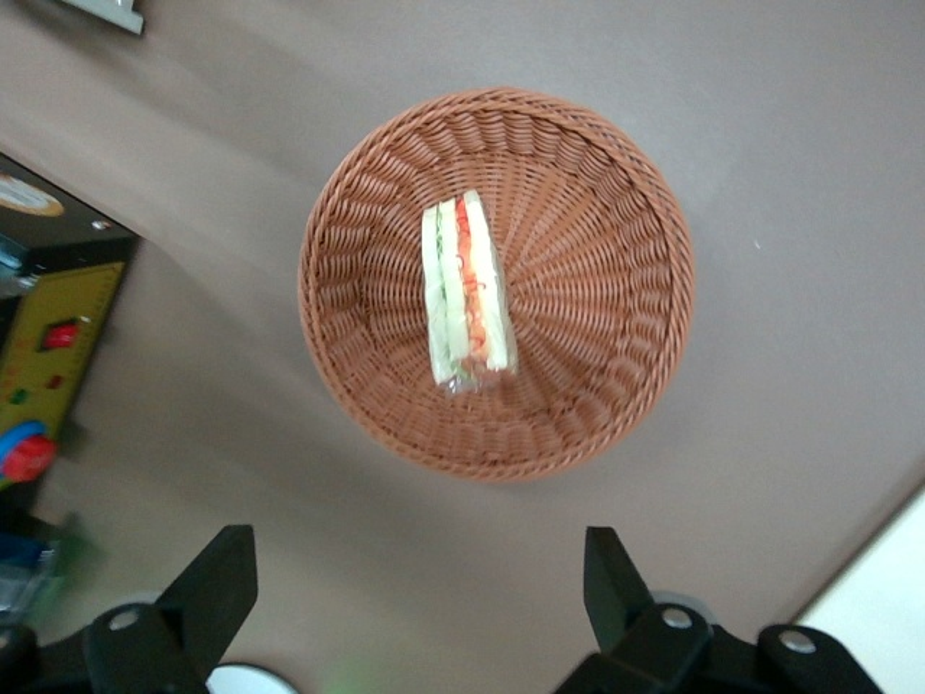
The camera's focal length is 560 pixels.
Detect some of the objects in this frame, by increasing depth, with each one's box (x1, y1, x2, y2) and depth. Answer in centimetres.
- wrapped sandwich: [422, 191, 517, 393], 36.2 cm
- yellow black control box: [0, 155, 137, 450], 40.4 cm
- brown wicker basket: [299, 88, 694, 481], 43.4 cm

